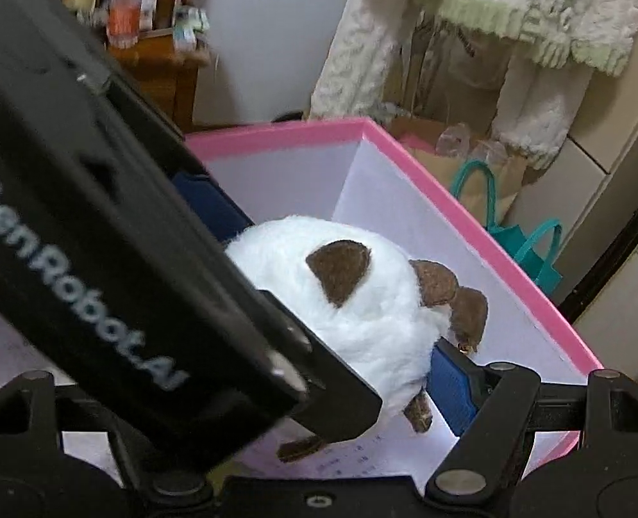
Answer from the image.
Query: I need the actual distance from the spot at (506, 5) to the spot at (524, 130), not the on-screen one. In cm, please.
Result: Approx. 38.2 cm.
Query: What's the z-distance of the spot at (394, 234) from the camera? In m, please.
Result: Approx. 0.279 m.
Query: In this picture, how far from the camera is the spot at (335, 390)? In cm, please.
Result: Approx. 11.2 cm.
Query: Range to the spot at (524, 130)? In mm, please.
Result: Approx. 955 mm.
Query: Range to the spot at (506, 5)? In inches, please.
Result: Approx. 24.7 in.
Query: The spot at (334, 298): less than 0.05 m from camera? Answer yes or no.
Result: No.
